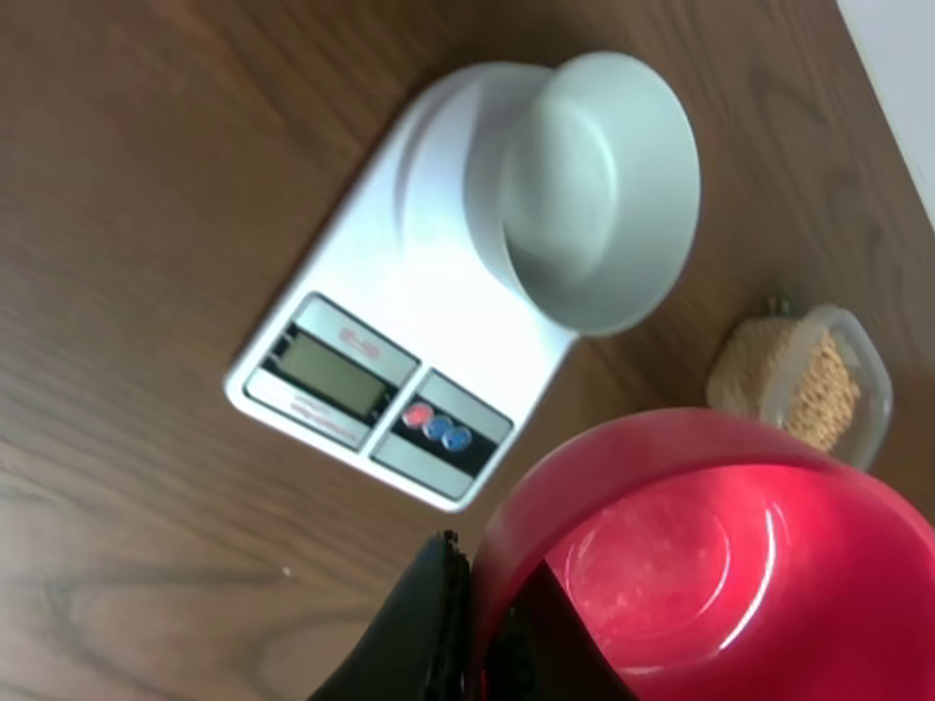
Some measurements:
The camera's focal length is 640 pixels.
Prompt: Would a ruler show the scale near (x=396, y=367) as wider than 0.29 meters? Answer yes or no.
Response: No

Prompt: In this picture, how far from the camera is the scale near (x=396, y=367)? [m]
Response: 0.308 meters

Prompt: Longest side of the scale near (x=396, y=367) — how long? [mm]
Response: 226 millimeters

